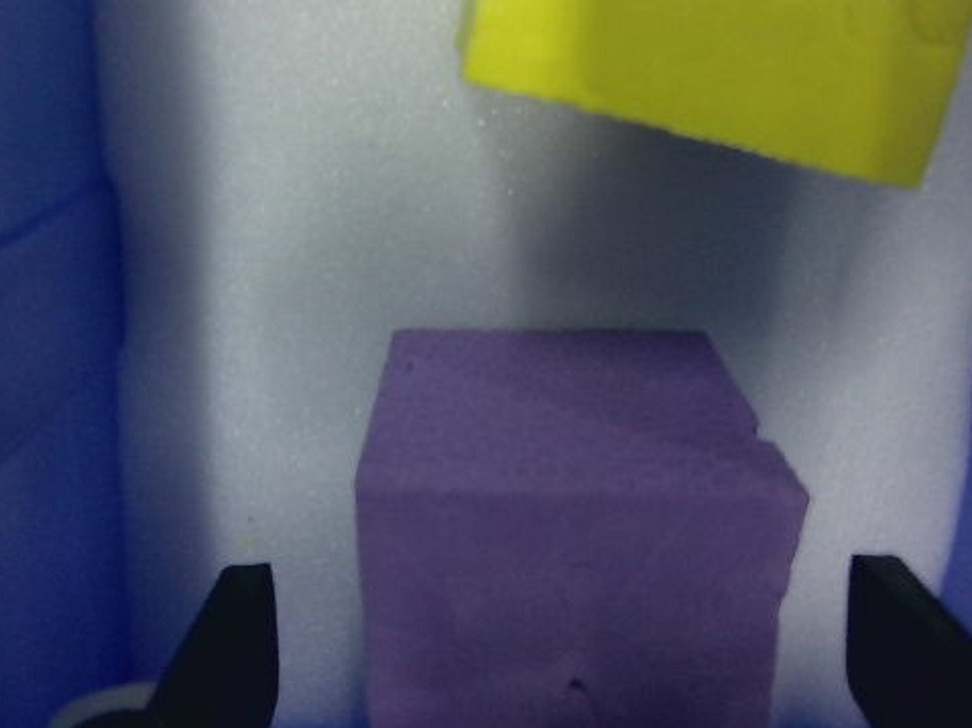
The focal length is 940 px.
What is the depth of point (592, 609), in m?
0.134
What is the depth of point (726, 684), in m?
0.137
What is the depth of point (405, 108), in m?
0.175
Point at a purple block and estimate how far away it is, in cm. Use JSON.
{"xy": [576, 529], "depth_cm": 13.0}
